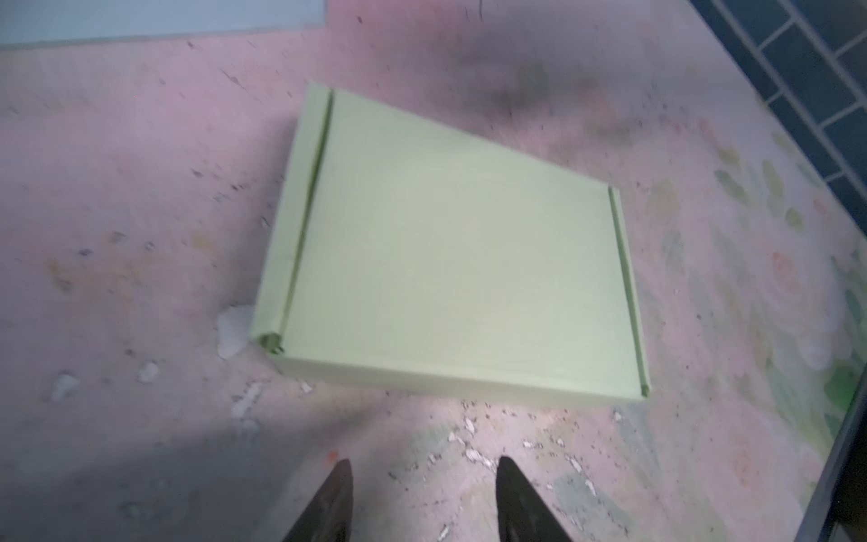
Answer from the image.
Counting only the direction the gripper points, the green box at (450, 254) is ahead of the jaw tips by 0.051 m.
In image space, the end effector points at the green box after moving up.
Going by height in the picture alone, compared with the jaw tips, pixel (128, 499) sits lower.
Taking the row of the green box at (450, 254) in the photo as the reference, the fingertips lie below it.
